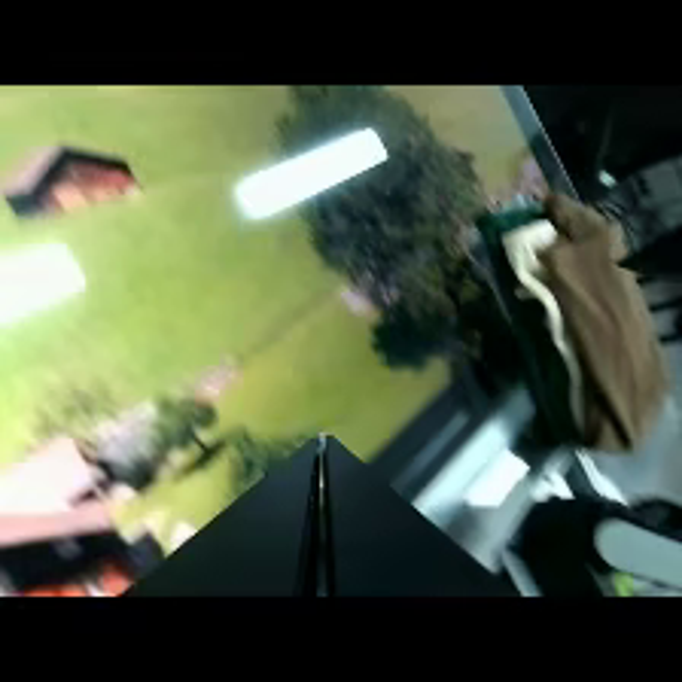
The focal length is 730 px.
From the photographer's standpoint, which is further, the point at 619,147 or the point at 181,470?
the point at 619,147

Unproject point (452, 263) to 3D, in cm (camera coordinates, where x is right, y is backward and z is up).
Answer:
(16.1, -88.1, 10.8)

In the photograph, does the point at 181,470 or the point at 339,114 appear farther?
the point at 339,114

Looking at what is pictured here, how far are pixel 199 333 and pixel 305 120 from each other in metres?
0.29

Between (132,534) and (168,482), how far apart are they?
0.159ft

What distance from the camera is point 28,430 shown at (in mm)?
488

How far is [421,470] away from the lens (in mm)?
756

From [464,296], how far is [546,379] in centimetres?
15.8

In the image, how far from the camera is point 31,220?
53.2cm

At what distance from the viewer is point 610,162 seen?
1824 mm

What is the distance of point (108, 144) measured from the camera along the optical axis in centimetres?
59.7

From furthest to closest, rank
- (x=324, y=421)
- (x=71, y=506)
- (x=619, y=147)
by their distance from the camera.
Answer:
(x=619, y=147) → (x=324, y=421) → (x=71, y=506)

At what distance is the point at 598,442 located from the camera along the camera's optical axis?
3.056 feet

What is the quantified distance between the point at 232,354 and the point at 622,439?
56.3 cm

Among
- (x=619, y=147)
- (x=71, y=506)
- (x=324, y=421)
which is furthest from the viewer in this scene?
(x=619, y=147)

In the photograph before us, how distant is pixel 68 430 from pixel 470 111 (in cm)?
74.1

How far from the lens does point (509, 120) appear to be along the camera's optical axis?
1082mm

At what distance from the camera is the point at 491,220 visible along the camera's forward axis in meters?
0.91

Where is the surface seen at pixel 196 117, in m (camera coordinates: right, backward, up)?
(-0.112, -0.671, 0.217)

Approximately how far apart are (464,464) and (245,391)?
30.3 centimetres

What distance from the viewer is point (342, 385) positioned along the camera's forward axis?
2.309 ft

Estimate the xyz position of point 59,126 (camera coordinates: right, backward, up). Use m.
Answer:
(-0.202, -0.572, 0.177)

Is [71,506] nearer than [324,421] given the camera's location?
Yes
